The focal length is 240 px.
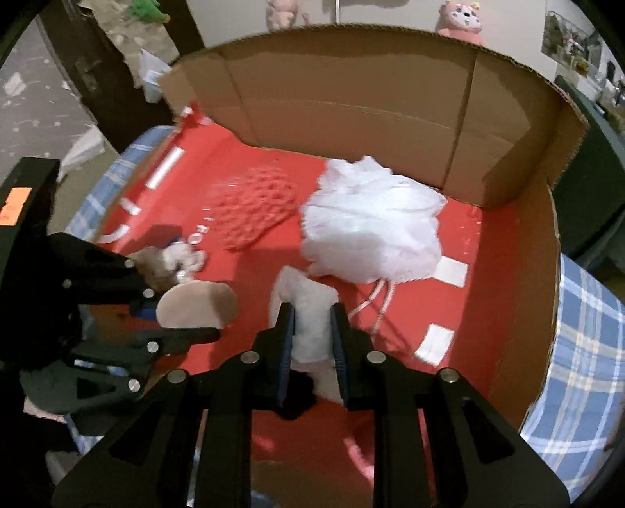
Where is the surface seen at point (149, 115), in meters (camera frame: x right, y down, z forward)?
(-0.894, -0.741, 0.964)

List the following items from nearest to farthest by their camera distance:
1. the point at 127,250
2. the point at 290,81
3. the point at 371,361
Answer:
the point at 371,361
the point at 290,81
the point at 127,250

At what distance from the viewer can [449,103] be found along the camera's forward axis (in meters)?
0.122

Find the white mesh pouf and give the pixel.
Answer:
(371, 227)

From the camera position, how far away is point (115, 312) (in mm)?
189

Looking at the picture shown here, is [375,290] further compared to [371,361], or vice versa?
[375,290]

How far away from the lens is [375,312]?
160 millimetres

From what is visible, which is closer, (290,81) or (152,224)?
(290,81)

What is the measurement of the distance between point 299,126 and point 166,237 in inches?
7.08

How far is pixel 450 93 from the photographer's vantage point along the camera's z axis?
0.116 meters

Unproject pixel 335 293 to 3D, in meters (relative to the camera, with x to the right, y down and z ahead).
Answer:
(0.013, 0.023, 0.126)

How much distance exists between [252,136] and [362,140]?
13.6 centimetres

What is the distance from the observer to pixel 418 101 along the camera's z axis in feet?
0.442

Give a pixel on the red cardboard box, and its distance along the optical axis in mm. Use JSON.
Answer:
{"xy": [508, 250], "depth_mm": 139}

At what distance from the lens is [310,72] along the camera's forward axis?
154 millimetres

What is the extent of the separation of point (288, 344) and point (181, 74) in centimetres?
29.4

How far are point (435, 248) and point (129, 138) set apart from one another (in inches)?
56.16

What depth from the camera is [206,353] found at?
6.54 inches

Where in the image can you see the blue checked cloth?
(586,344)

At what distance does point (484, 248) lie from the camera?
16.2cm
